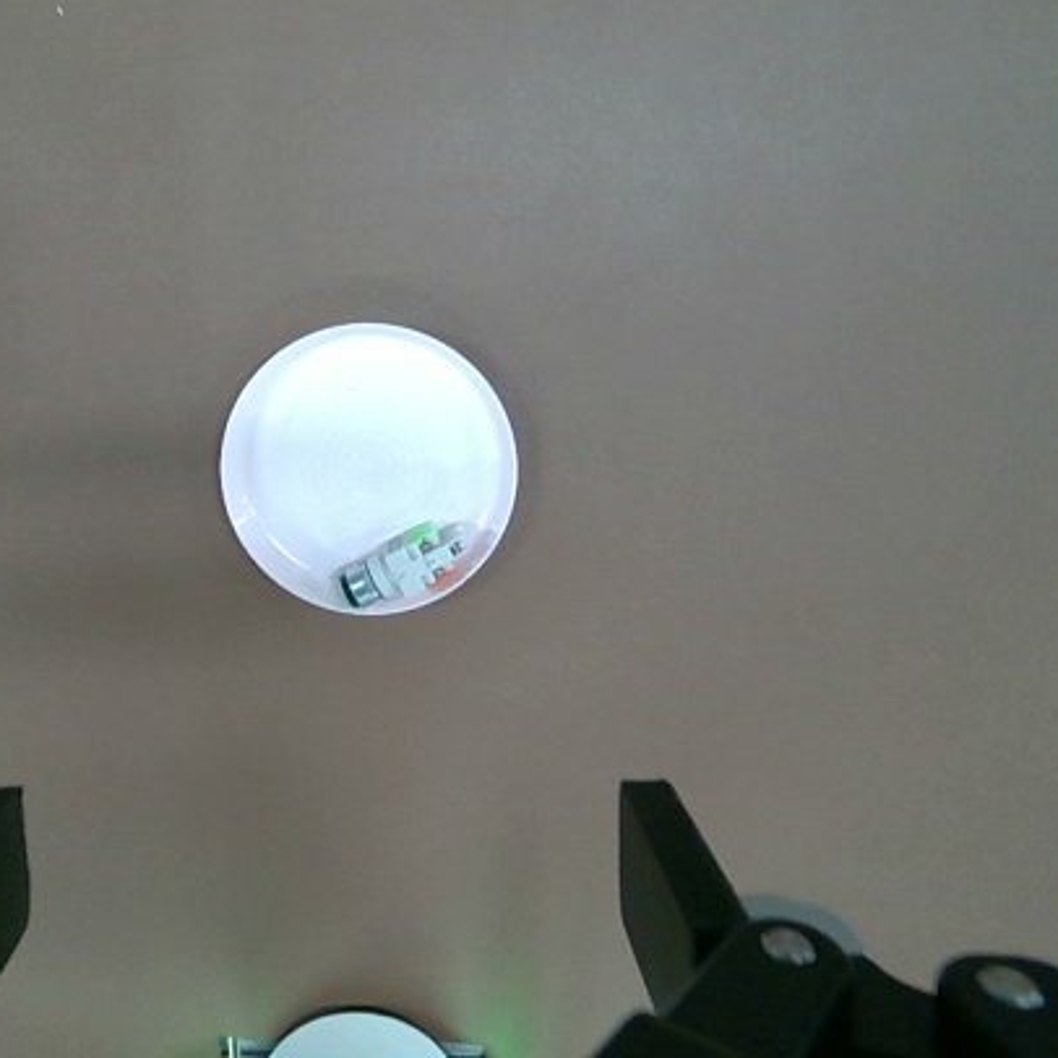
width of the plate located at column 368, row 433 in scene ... 185 millimeters.
